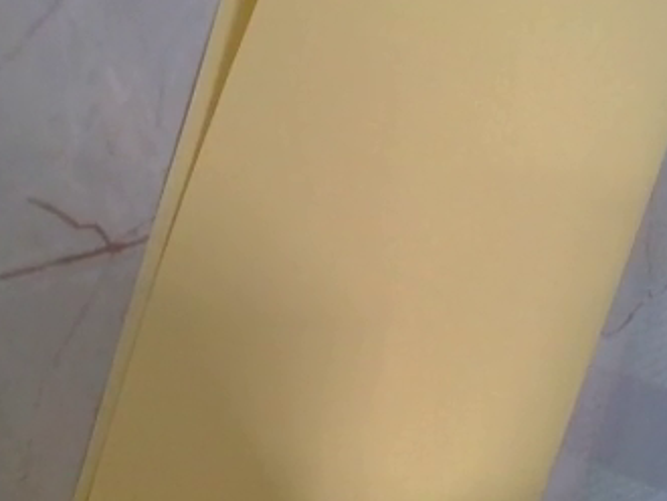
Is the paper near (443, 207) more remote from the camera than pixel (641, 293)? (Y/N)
N

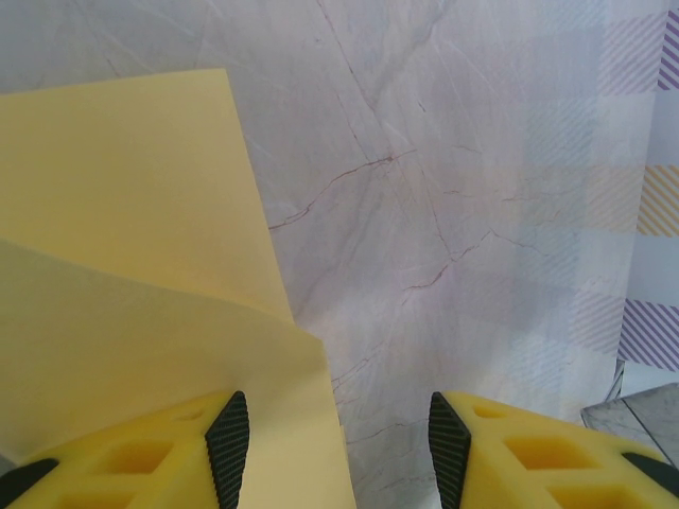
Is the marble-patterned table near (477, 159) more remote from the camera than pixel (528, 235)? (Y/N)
N

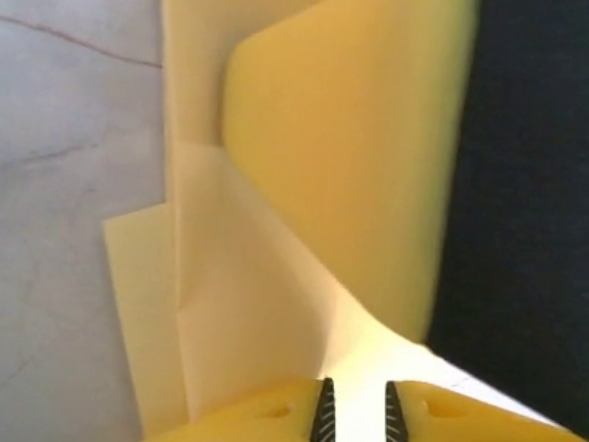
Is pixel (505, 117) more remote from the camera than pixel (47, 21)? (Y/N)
N

